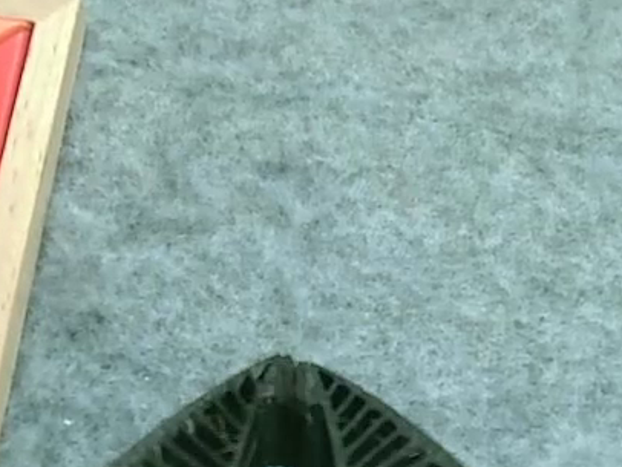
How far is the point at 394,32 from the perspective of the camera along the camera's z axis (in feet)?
0.65

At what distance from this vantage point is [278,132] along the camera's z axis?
0.599 ft

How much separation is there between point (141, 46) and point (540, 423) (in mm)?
140

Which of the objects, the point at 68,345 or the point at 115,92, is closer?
the point at 68,345

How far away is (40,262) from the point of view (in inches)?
6.52

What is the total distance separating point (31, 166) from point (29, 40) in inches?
1.37

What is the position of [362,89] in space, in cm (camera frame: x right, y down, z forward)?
(1.4, -3.9, 18.9)

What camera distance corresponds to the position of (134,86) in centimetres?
18.4

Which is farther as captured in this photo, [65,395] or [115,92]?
[115,92]

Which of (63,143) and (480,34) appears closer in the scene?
(63,143)

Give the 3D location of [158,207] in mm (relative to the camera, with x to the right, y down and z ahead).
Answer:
(-38, -6, 173)

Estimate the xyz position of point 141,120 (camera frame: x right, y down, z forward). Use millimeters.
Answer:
(-44, -29, 181)

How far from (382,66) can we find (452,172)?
37 mm

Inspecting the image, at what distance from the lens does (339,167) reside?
180 millimetres

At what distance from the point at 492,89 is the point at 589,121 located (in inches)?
1.12

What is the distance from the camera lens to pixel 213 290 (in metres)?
0.17

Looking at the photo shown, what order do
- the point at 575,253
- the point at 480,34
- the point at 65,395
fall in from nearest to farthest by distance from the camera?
the point at 65,395 → the point at 575,253 → the point at 480,34

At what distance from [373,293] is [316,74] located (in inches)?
2.50

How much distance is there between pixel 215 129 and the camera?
0.596 feet

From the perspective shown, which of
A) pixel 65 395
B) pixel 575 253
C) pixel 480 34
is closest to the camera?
pixel 65 395

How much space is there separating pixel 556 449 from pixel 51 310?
0.399ft

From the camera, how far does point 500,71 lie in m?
0.20

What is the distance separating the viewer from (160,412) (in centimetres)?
15.6
